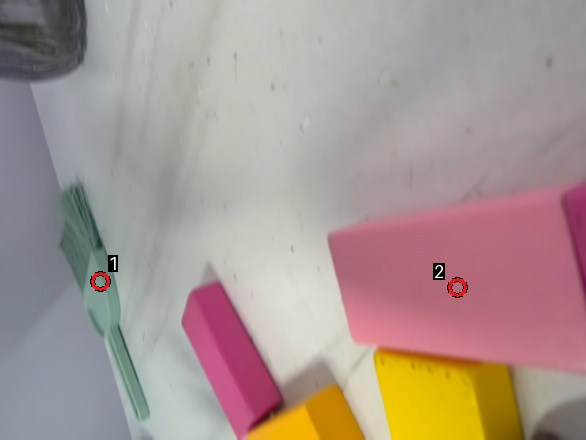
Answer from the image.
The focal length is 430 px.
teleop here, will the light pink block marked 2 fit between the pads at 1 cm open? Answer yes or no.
No.
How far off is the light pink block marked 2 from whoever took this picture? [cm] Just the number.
8.5
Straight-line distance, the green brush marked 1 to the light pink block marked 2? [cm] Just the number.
36.0
